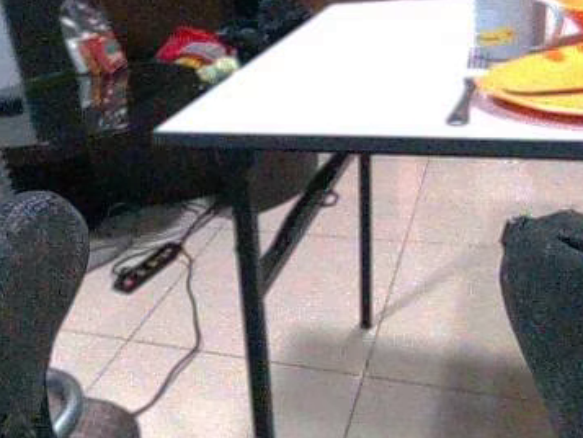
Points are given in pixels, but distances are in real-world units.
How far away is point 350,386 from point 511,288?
1193 mm

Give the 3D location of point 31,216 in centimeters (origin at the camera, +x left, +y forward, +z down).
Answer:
(3.3, 8.2, 0.0)

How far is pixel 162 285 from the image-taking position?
5.297 feet

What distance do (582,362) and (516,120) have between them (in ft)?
1.73

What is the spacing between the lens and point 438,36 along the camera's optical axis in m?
0.85

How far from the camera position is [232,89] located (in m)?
0.78

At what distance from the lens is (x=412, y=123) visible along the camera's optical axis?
60.0 centimetres

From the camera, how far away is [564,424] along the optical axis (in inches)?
3.54

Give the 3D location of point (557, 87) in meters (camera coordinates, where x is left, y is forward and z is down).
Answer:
(-0.240, 0.623, -0.120)

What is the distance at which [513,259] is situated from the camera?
0.10 metres

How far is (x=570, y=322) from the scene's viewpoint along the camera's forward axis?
8.5cm

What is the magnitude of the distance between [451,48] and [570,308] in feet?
2.49

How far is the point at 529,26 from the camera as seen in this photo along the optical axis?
2.338 feet

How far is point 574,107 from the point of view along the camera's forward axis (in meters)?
0.56

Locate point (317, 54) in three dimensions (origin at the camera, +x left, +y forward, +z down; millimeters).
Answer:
(-33, 858, -211)
